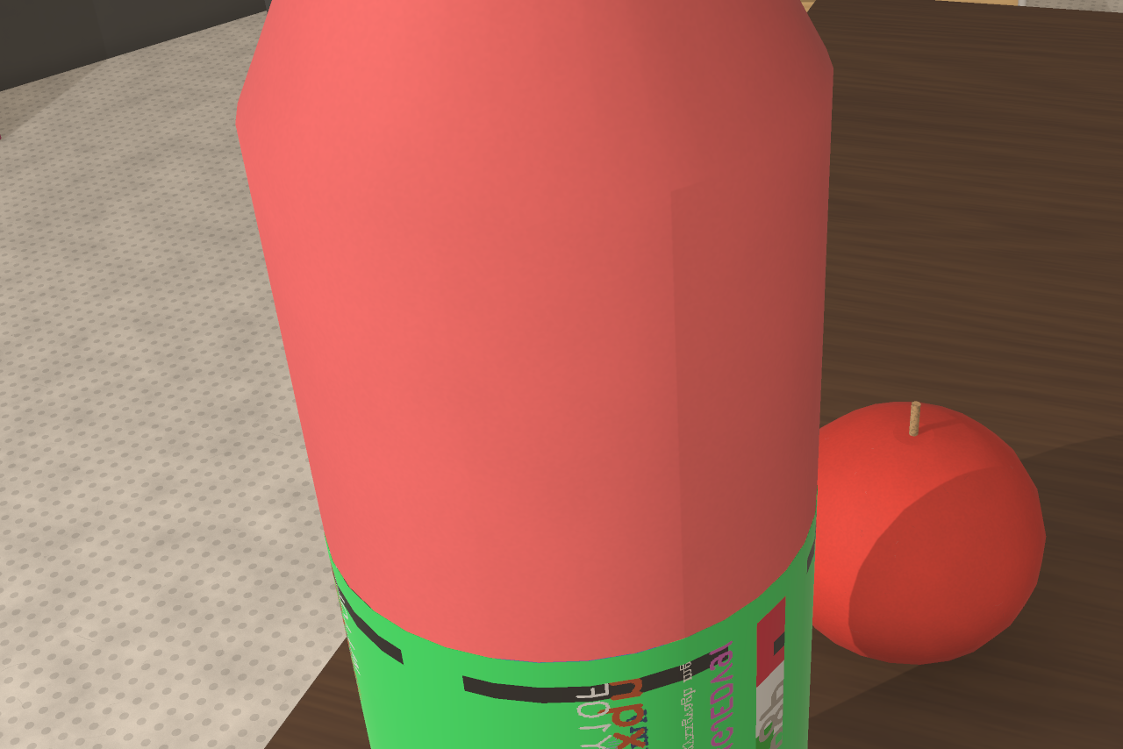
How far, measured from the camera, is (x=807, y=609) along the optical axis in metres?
0.248

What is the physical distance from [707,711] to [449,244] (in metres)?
0.097

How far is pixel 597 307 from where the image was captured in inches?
7.13

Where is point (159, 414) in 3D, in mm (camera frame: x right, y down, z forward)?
(-489, 49, 1710)

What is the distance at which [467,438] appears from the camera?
0.194 metres

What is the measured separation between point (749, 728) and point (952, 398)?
0.312 m

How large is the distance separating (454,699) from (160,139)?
231.6 centimetres

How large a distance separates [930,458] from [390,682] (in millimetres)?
199

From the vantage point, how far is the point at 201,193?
221.1 cm

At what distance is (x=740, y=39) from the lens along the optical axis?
7.12 inches

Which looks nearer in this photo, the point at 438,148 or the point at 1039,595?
the point at 438,148

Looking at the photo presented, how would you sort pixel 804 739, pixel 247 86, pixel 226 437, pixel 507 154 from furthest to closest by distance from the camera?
pixel 226 437 → pixel 804 739 → pixel 247 86 → pixel 507 154

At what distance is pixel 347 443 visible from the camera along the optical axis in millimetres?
208

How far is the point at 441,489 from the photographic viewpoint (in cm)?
20.1

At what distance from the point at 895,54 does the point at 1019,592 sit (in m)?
0.486

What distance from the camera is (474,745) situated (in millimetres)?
232

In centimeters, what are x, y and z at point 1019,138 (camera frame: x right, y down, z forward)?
(22.9, -11.8, 70.3)

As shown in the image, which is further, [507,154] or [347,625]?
[347,625]

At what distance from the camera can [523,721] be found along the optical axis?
0.737 feet

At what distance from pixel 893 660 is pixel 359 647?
0.204 m

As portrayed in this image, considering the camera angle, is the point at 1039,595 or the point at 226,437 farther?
the point at 226,437

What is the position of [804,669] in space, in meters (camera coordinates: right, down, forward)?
(0.044, 0.054, 0.256)

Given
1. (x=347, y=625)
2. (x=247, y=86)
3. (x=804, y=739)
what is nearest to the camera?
(x=247, y=86)
